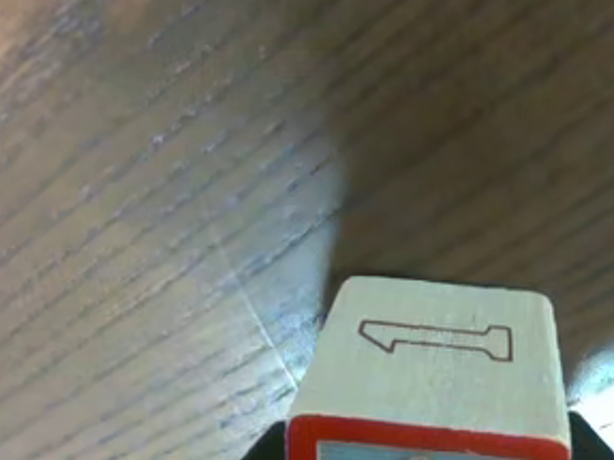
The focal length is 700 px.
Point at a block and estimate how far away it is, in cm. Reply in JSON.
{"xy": [426, 424], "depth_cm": 7.2}
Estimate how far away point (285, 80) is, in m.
0.088
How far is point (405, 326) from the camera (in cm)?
8.8
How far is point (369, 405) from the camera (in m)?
0.075
